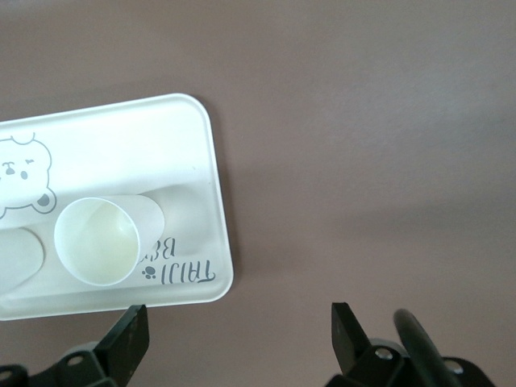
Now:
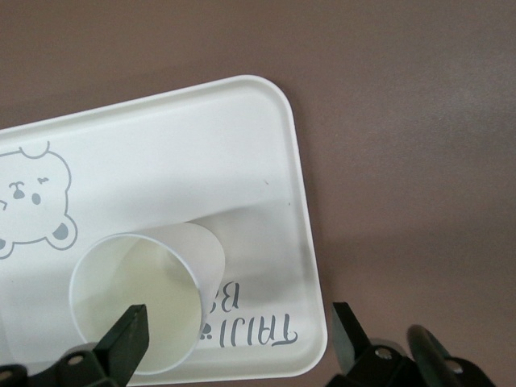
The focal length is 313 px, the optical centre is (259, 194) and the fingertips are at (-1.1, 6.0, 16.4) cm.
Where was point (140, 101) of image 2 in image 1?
[104, 107]
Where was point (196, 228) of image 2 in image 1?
[144, 199]
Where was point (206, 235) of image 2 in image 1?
[151, 204]
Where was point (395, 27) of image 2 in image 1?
[284, 63]
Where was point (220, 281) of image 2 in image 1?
[159, 235]
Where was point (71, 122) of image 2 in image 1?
[52, 119]
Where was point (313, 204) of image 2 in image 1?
[226, 184]
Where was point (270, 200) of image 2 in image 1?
[196, 180]
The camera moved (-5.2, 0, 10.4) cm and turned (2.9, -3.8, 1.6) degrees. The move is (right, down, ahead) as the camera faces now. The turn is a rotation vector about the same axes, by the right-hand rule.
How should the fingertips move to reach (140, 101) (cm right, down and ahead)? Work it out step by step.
Match in image 1: (104, 107)
Lens distortion: small
Corrected for the turn = (104, 107) rotated by (-2.9, 3.8, -1.6) degrees = (129, 130)
Shift in y = 130 - 101 = 29 px
Pixels from centre = 130 - 194 = -64 px
Depth = (focal length × move down - pixels from centre × move ahead) / shift = (313 × 0 - (-64) × 10.4) / 29 = (0 - (-665.6)) / 29 = 665.6 / 29 = 23.0 cm
Right of the camera = (x - centre x) × depth / focal length = (140 - 259) × 23.0 / 313 = -8.7 cm
Down from the camera = (y - centre y) × depth / focal length = (101 - 194) × 23.0 / 313 = -6.8 cm
From the fingertips = (right, down, depth) - fingertips = (-8.7, -6.8, 23.0) - (-1.1, 6.0, 16.4) = (-7.6, -12.8, 6.6) cm
Between the fingers? no
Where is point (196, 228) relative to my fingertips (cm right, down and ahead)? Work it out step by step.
Match in image 1: (144, 199)
Lens distortion: small
Corrected for the turn = (144, 199) rotated by (-2.9, 3.8, -1.6) degrees = (167, 217)
Shift in x = 167 - 196 = -29 px
Pixels from centre = 167 - 259 = -92 px
Depth = (focal length × move right - pixels from centre × move ahead) / shift = (313 × (-5.2) - (-92) × 10.4) / (-29) = (-1627.6 - (-956.8)) / (-29) = -670.8 / (-29) = 23.1 cm
Right of the camera = (x - centre x) × depth / focal length = (196 - 259) × 23.1 / 313 = -4.6 cm
Down from the camera = (y - centre y) × depth / focal length = (228 - 194) × 23.1 / 313 = 2.5 cm
From the fingertips = (right, down, depth) - fingertips = (-4.6, 2.5, 23.1) - (-1.1, 6.0, 16.4) = (-3.5, -3.5, 6.7) cm
Between the fingers? no
